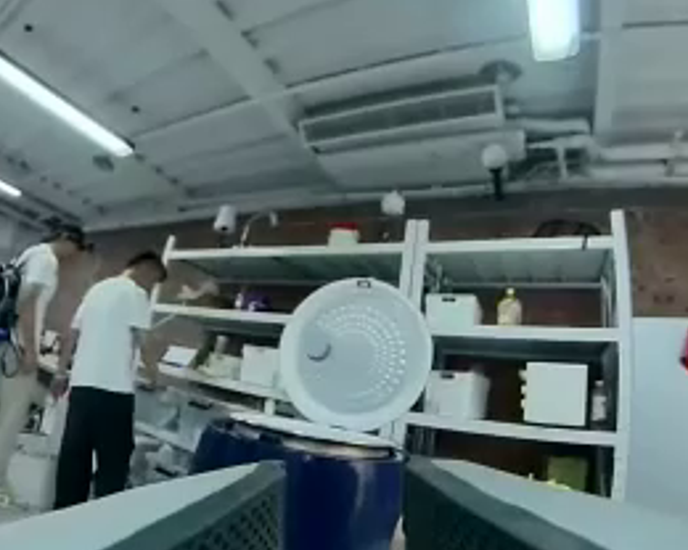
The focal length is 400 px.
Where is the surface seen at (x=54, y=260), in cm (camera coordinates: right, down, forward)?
(-166.9, -7.9, 201.3)

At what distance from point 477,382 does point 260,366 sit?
1.131 metres

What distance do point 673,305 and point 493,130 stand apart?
143.0 centimetres

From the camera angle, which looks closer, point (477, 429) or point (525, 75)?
point (477, 429)

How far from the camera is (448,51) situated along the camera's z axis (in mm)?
1787

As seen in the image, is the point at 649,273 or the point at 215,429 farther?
the point at 649,273

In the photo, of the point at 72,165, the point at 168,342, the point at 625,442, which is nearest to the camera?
the point at 625,442

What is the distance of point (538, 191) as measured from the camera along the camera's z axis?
2453 millimetres

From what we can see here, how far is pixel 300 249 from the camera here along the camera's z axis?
2.318 meters

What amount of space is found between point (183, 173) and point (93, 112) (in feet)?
3.482

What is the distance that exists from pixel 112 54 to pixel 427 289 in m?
2.613

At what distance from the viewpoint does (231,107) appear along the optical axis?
7.770 feet

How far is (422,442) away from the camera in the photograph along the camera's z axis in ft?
7.117

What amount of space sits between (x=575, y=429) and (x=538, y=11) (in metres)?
1.652

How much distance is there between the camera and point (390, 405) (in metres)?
0.618

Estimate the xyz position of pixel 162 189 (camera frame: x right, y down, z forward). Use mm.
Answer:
(-2011, -953, 4160)

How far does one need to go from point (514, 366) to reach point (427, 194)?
1.261 meters

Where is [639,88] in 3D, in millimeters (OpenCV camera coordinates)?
(1686, -1061, 1855)

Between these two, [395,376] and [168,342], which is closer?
[395,376]

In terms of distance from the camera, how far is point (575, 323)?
2.078m

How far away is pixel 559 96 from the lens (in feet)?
6.823

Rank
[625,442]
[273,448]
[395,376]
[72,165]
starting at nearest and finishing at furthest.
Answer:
[273,448], [395,376], [625,442], [72,165]

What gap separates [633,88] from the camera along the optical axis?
1.861 m
